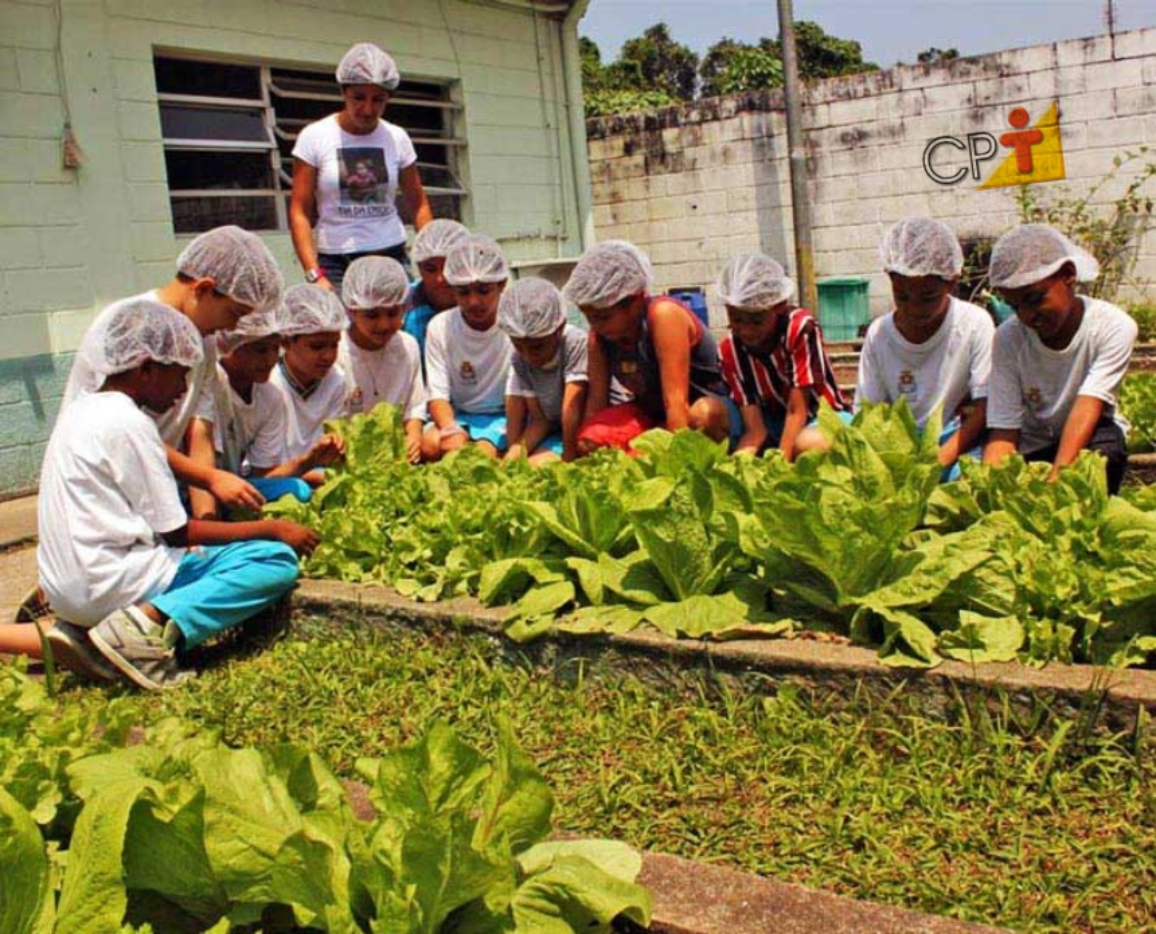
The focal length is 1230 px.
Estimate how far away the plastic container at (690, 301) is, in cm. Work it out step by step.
Opposite edges: (668, 289), (709, 323)
Physical size ~ 37.0 cm
Size in the image = sqrt((709 - 668)**2 + (323 - 289)**2) = 53 px
Depth = focal length * physical size / size in the image = 1230 * 37.0 / 53 = 858.7 cm
